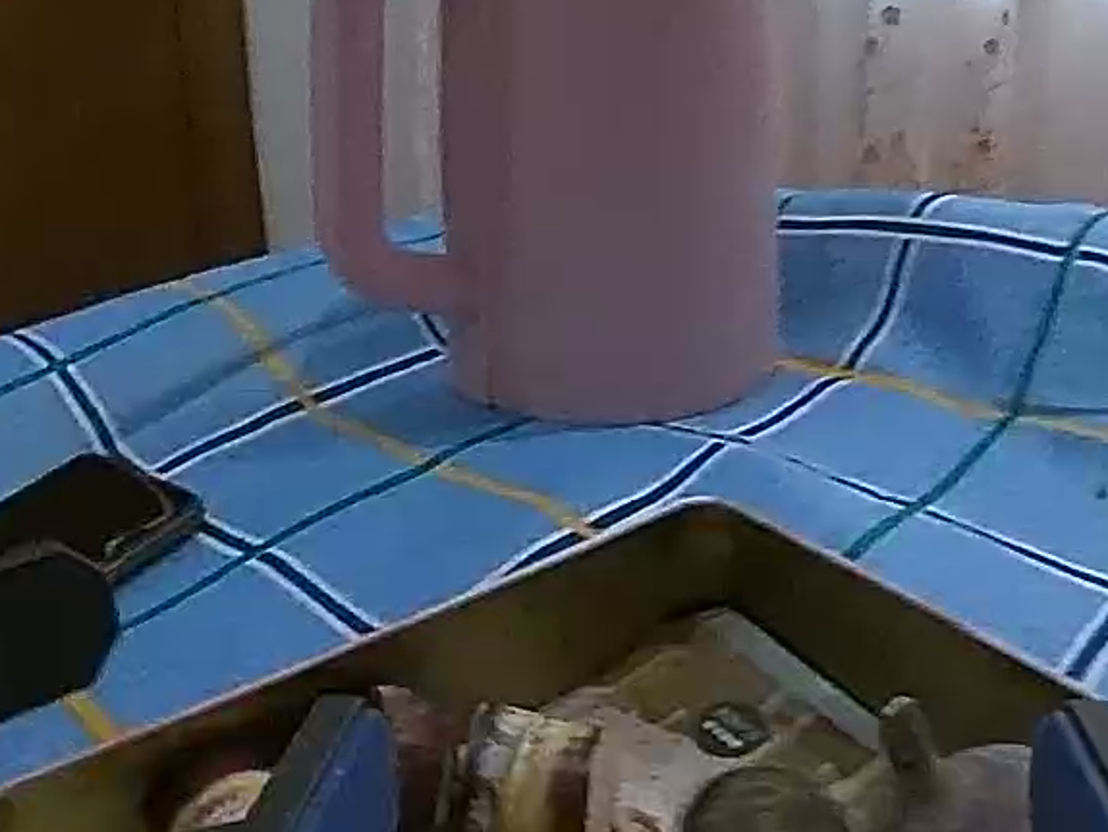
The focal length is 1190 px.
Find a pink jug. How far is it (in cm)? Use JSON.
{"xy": [601, 277], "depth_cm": 43.3}
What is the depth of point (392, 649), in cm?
25.2
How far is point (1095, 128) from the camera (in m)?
1.232
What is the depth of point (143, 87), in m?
0.977
